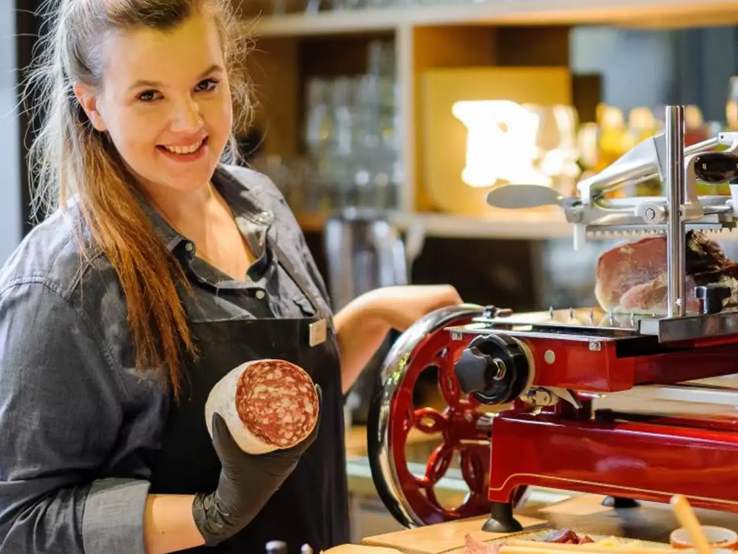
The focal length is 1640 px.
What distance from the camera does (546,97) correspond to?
3.81 meters

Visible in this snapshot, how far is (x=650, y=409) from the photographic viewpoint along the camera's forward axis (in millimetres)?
1710

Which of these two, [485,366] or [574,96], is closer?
[485,366]

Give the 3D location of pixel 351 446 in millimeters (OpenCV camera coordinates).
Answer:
(-37, 364, 3511)

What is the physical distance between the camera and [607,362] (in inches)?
64.2

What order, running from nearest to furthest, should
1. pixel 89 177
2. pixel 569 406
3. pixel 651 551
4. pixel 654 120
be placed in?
pixel 651 551 < pixel 569 406 < pixel 89 177 < pixel 654 120

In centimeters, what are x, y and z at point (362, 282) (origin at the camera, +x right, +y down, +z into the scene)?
(-2, 1, 377)

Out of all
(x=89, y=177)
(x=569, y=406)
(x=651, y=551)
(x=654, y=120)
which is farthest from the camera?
(x=654, y=120)

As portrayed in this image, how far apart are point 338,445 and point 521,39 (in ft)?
6.42

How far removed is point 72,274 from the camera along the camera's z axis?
77.3 inches

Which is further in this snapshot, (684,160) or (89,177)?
(89,177)

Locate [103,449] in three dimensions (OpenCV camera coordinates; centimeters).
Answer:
(-31, 21, 196)

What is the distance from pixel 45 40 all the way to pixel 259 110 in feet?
3.96

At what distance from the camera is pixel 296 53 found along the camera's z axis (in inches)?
175

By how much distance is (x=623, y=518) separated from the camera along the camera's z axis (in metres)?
1.80

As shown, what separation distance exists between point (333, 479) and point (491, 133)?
1602 millimetres

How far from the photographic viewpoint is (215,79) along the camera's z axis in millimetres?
2071

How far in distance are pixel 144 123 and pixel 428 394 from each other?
2.27 m

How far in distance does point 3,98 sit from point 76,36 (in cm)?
181

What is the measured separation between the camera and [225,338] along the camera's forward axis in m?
2.06

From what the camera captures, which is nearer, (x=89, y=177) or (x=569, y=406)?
(x=569, y=406)

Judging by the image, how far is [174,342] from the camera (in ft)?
6.52

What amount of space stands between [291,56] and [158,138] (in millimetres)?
2435
